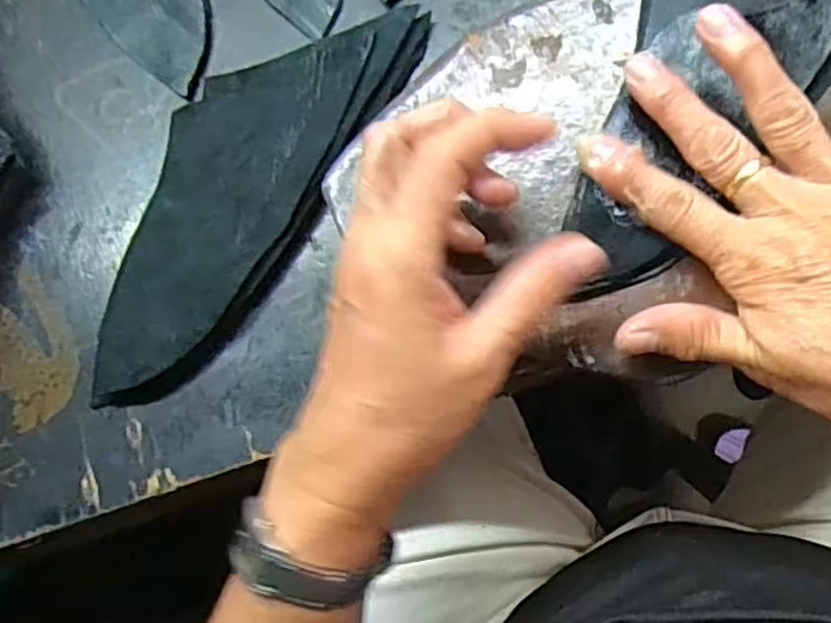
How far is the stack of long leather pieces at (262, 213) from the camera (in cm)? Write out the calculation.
Edge pixels: (345, 29), (96, 407)
True span ≈ 20.4 cm
Span in pixels = sqrt((345 - 96)^2 + (407 - 29)^2) = 453 px
Focal length ≈ 730 px
Distance from the camera = focal length * true span / span in pixels = 730 * 20.4 / 453 = 32.9 cm
